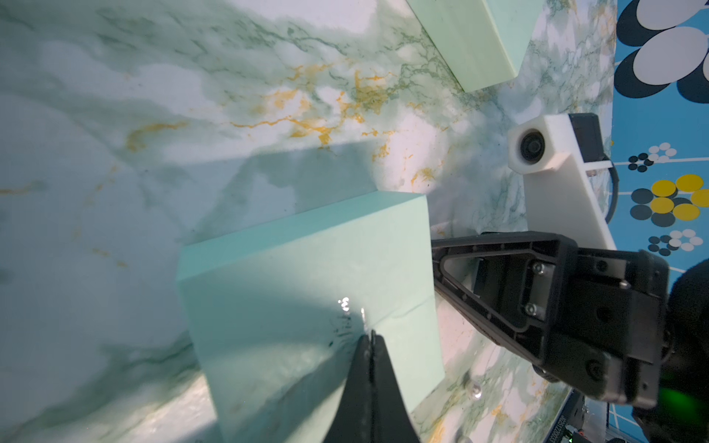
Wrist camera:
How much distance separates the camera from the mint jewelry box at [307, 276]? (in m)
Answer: 0.078 m
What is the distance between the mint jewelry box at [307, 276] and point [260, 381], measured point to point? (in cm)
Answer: 3.1 cm
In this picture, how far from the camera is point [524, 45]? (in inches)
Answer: 5.9 in
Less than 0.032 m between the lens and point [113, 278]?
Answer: no
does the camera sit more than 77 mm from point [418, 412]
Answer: yes
